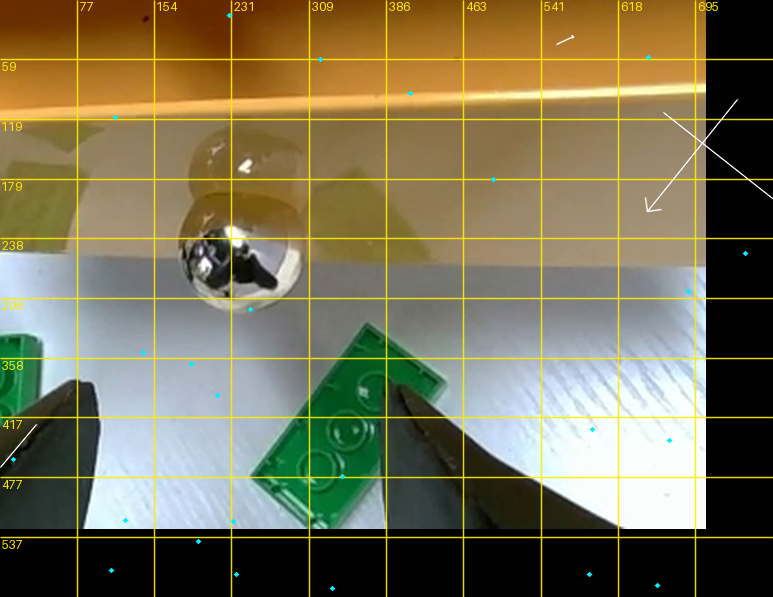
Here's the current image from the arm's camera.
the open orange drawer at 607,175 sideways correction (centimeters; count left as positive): -5.6
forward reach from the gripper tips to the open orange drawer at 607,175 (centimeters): 1.2
